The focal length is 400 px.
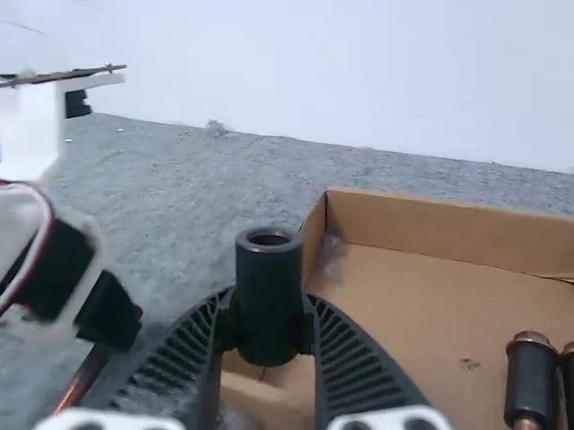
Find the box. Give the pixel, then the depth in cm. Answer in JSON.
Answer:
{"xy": [430, 296], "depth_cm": 23.7}

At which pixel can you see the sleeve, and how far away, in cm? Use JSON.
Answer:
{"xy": [267, 290], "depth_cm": 10.5}

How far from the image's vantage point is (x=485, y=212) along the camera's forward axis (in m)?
0.242

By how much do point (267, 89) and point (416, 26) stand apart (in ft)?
0.553

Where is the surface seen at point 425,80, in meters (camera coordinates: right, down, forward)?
(0.119, -0.125, 0.373)

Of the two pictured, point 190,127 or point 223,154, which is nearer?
point 223,154

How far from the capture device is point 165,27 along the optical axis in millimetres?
468

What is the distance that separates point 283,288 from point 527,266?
20.2 cm

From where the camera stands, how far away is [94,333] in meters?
0.167

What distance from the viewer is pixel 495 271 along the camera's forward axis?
252 mm

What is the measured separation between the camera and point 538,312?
22.2cm

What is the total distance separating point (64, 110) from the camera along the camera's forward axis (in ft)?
0.528

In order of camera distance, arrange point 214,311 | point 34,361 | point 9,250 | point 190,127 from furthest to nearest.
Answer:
point 190,127 > point 34,361 > point 9,250 > point 214,311

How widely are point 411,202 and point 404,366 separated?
99 mm

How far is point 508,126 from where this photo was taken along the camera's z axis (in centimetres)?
36.2

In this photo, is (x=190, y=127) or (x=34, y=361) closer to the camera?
(x=34, y=361)

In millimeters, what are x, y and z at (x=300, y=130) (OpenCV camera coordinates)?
(5, -97, 457)

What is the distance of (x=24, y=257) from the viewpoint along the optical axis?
13.3 centimetres

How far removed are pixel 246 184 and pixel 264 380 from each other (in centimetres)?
21.3
